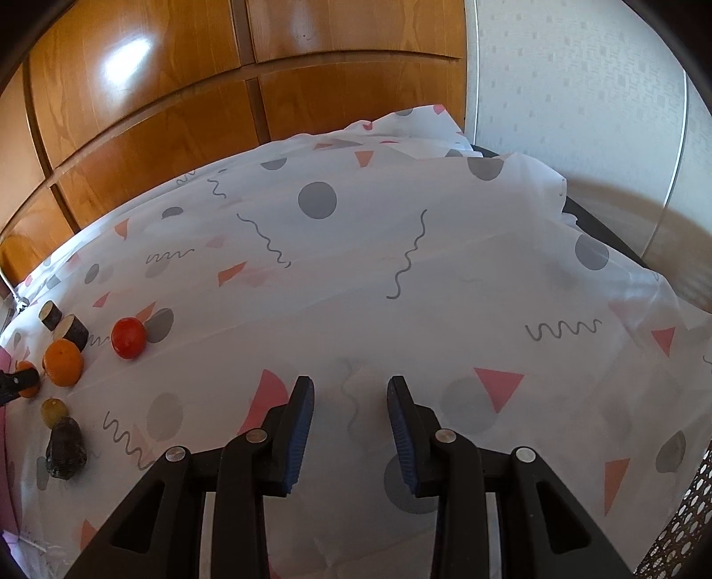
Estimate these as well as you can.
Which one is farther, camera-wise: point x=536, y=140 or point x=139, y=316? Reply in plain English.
Of point x=536, y=140 and point x=139, y=316, the camera is farther from point x=536, y=140.

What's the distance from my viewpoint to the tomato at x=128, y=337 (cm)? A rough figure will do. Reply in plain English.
The tomato at x=128, y=337 appears at a camera distance of 14 cm.

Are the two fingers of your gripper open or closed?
They are open, with a gap between them.

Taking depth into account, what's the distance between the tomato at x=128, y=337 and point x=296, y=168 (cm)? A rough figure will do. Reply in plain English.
Between the tomato at x=128, y=337 and point x=296, y=168, the distance is 24 cm.

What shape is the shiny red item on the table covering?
It is round, like a small ball.

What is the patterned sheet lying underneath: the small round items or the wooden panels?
The small round items

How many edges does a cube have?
Twelve edges

